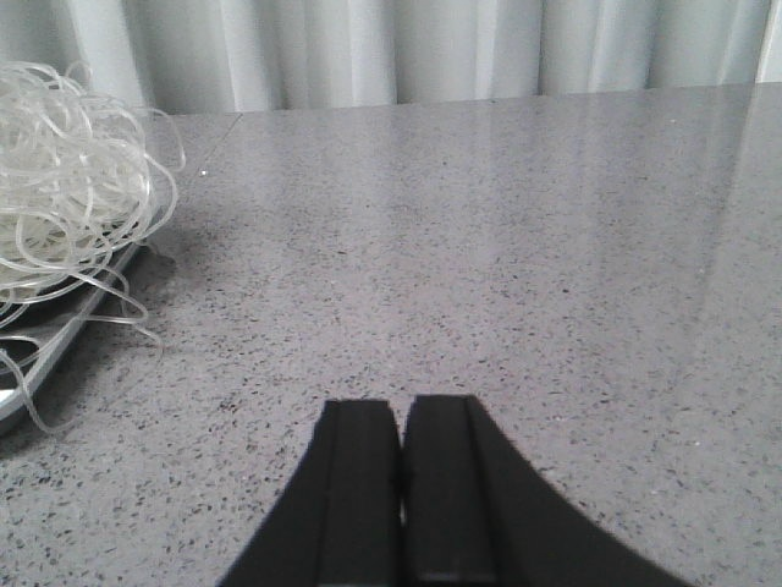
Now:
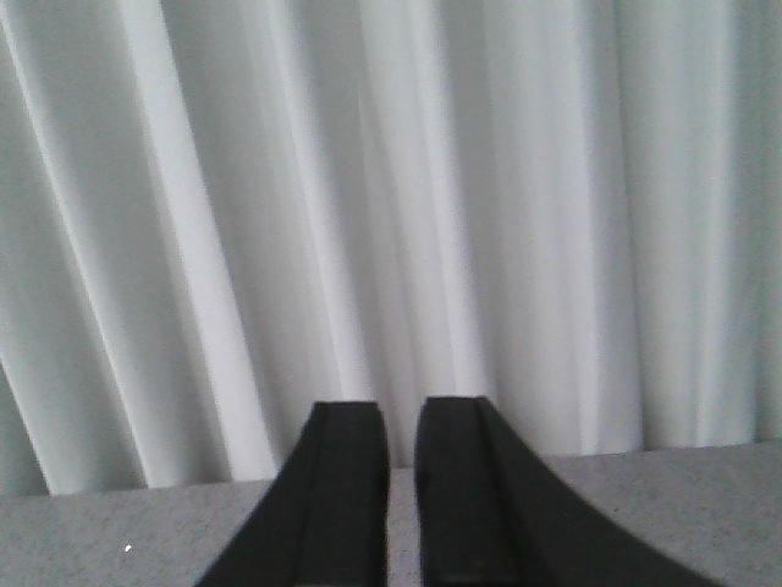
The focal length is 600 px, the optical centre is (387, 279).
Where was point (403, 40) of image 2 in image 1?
out of view
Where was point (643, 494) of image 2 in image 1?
[532, 111]
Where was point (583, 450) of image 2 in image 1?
[476, 96]
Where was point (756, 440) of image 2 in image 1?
[646, 87]
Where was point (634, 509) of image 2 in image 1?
[522, 117]
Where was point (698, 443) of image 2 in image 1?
[592, 89]
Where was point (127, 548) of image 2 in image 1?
out of view
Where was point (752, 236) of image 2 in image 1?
out of view
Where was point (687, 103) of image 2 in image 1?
out of view
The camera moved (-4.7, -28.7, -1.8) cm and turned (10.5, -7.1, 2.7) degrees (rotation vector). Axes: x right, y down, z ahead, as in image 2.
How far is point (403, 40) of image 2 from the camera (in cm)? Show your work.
Match in image 1: out of view, so can't triangulate
Depth: about 57.8 cm
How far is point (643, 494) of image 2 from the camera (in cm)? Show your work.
Match in image 1: (532, 111)
Lens distortion: small
With the camera's turn undone = (532, 111) rotated by (-10.5, 7.1, -2.7) degrees = (601, 213)
Shift in y = 213 - 494 = -281 px
Pixels from centre = 213 - 279 = -66 px
Depth = (focal length * move down - pixels from centre * move ahead) / shift = (600 * (-28.7) - (-66) * (-1.8)) / (-281) = (-17220 - 118.8) / (-281) = -17338.8 / (-281) = 61.7 cm
